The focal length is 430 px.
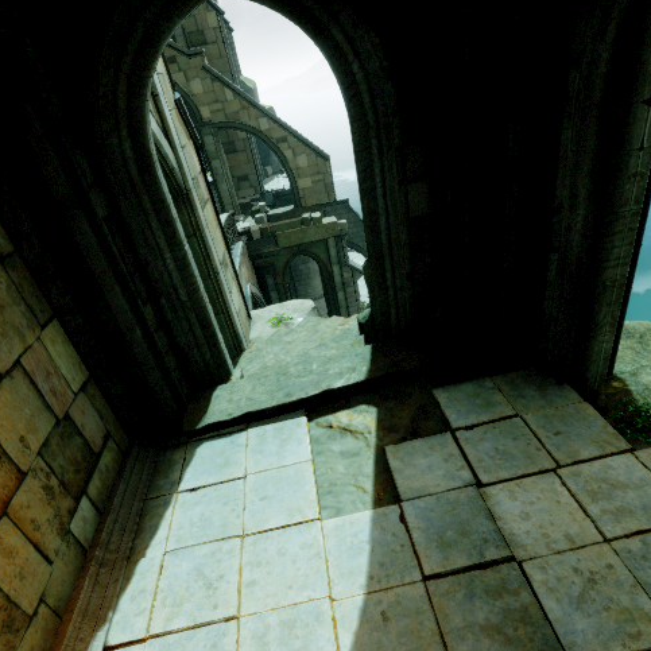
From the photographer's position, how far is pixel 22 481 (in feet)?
11.6

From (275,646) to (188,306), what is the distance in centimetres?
405

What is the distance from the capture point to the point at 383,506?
428 cm

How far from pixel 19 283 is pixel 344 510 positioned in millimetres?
3843

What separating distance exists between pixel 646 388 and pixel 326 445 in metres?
3.82

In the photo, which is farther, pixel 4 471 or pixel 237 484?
pixel 237 484

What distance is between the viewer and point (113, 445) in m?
5.07

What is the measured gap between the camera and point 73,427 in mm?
4388

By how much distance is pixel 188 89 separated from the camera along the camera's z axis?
69.9 feet

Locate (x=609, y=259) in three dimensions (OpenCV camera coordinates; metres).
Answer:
(2.85, -0.65, 4.32)

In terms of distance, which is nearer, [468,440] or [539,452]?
[539,452]

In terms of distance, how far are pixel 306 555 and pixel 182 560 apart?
1234mm

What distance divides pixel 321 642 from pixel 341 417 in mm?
2659

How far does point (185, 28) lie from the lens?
23.7m

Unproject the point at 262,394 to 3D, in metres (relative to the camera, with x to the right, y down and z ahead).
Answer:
(-0.88, 0.97, 5.94)

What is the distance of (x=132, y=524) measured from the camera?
451 centimetres

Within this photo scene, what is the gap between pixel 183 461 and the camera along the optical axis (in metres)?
5.31

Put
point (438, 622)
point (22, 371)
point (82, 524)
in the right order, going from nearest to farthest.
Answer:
point (438, 622), point (22, 371), point (82, 524)

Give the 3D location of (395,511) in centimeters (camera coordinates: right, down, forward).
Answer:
(69, 184, 413)

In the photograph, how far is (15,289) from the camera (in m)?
4.07

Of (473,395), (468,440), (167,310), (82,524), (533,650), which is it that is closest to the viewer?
(533,650)

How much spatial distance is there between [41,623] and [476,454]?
4.19m
